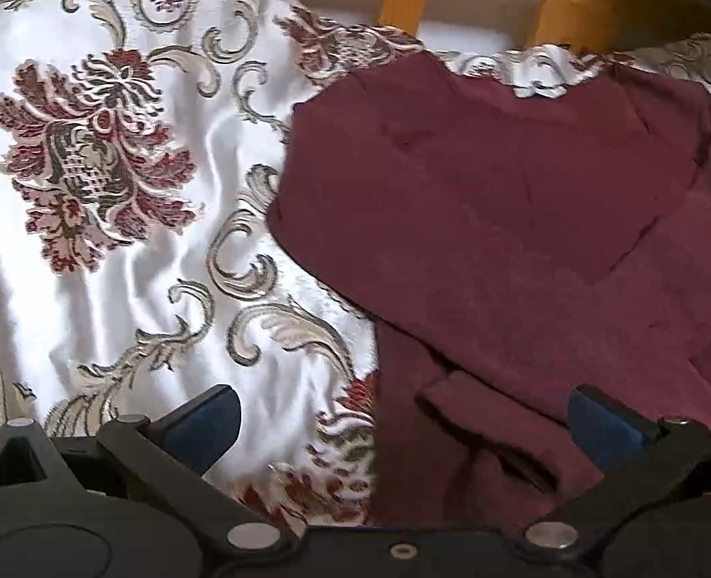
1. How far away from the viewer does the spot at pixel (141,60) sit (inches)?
13.8 inches from the camera.
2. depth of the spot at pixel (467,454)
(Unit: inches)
Depth: 9.1 inches.
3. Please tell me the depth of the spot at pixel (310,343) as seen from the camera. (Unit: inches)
10.9 inches or so.
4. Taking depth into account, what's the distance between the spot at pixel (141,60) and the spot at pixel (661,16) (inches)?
Roughly 23.9 inches in a straight line.
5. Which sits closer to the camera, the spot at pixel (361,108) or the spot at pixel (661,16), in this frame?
Pretty sure it's the spot at pixel (361,108).
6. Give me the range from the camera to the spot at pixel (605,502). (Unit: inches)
2.6 inches or so.
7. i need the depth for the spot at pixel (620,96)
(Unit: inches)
17.4 inches or so.
